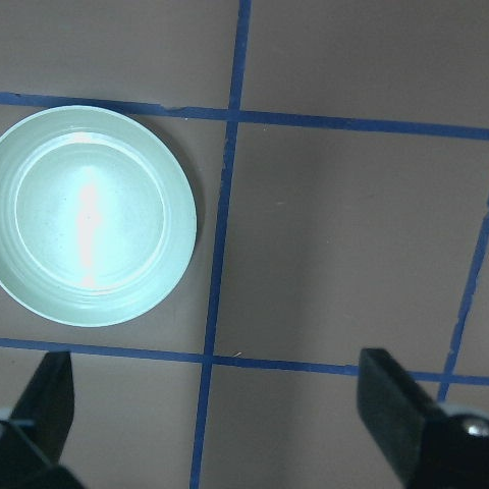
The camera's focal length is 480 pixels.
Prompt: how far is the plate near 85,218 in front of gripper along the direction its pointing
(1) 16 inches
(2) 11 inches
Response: 2

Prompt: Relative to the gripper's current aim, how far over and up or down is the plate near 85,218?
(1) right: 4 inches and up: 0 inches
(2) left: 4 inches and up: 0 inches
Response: 2

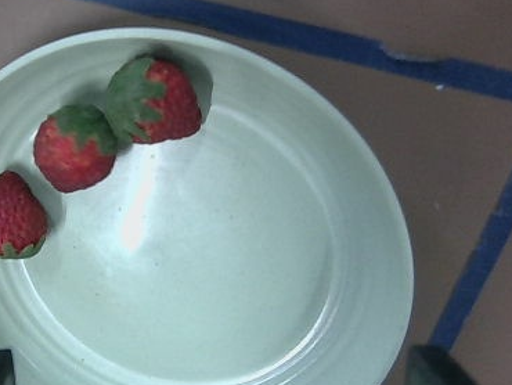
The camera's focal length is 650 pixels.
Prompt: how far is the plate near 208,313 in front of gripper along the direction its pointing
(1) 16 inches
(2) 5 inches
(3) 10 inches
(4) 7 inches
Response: 2

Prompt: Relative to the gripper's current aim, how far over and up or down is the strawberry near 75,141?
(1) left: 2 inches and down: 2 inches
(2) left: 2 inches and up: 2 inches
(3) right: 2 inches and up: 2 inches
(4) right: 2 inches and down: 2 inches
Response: 2

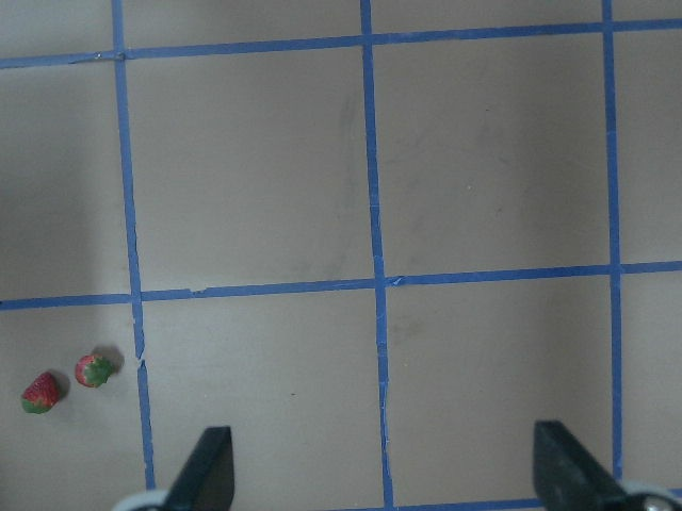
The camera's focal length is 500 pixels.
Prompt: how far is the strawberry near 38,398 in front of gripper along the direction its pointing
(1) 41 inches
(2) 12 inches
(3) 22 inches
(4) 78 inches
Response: 2

